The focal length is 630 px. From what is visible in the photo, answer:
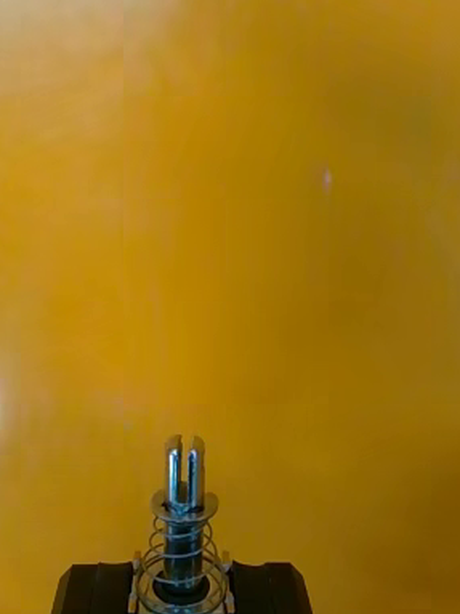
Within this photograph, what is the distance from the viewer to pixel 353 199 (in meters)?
0.116

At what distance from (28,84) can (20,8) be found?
0.012m

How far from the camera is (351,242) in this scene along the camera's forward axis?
0.120m

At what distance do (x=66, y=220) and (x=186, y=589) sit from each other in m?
0.066

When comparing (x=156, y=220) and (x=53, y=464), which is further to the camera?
(x=53, y=464)

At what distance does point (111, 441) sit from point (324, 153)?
0.241ft

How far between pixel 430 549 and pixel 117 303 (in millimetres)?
93

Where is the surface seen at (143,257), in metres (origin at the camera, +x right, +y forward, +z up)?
(-0.016, 0.119, 0.009)

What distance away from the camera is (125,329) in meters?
0.124

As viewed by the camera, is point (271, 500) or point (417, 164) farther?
point (271, 500)

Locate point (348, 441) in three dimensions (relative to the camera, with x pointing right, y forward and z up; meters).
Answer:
(0.025, 0.137, -0.029)

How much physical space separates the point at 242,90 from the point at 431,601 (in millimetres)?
128

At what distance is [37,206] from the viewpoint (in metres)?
0.113

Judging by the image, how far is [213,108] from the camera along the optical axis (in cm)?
10.8

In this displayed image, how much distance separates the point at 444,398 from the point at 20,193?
94 mm

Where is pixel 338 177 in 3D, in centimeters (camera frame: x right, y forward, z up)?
(2.0, 11.5, 2.3)

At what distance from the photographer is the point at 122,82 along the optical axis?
0.347 feet

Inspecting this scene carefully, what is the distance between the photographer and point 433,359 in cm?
13.0

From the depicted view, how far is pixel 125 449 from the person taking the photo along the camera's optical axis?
0.135 meters

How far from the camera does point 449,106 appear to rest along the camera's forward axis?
111mm
